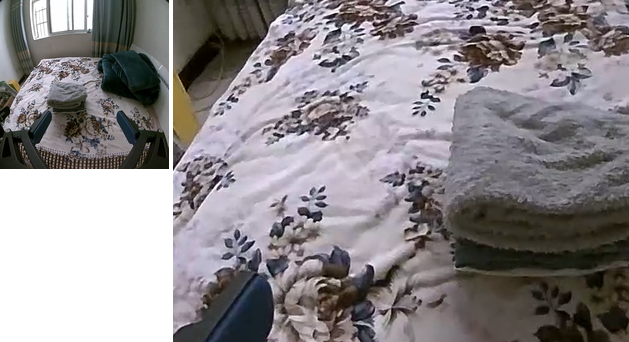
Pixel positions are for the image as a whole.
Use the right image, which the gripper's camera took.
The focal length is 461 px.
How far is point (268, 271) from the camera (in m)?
0.737
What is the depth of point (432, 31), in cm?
122.4
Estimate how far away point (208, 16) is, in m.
2.077
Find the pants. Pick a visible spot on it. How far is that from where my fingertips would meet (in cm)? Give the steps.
Where the fingertips would meet: at (458, 257), depth ~ 13.1 cm
Pants: at (549, 180), depth ~ 60.1 cm
Forward = object depth - fingertip depth = 60.1 - 13.1 = 47.0 cm
Right of the fingertips ~ 11.9 cm
Down from the fingertips ~ 2.3 cm
Distance = sqrt(forward**2 + right**2 + down**2) = sqrt(47.0**2 + 11.9**2 + 2.3**2) = 48.5 cm
